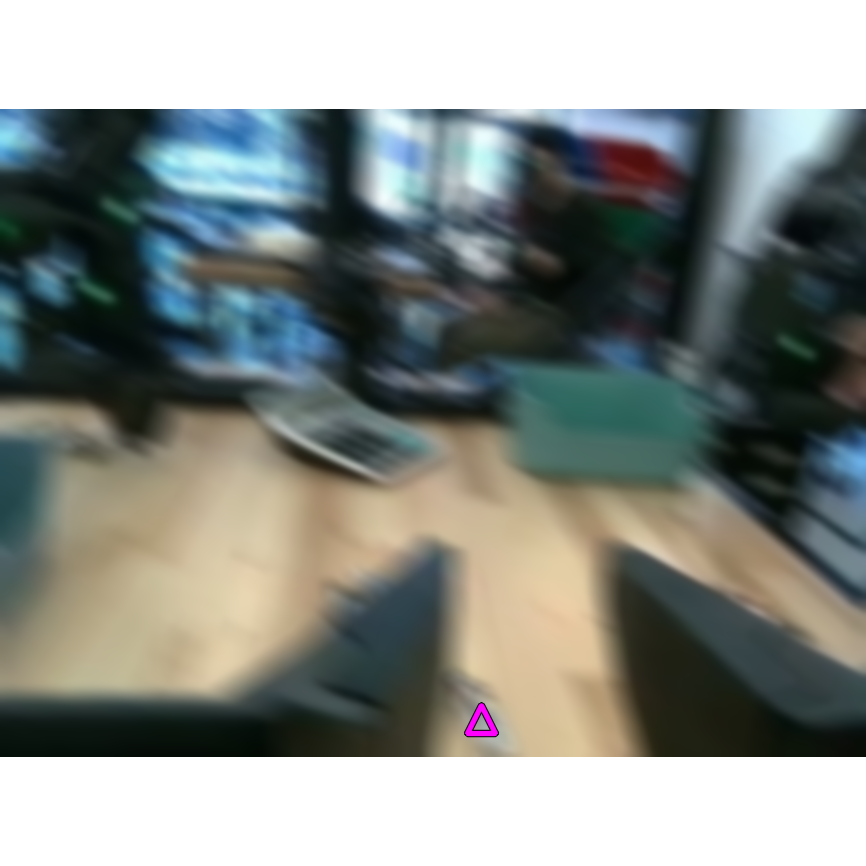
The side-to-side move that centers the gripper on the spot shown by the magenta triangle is 0.8 centimetres left.
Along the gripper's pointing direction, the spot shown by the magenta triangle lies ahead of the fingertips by 15.3 centimetres.
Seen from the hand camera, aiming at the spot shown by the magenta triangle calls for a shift down.
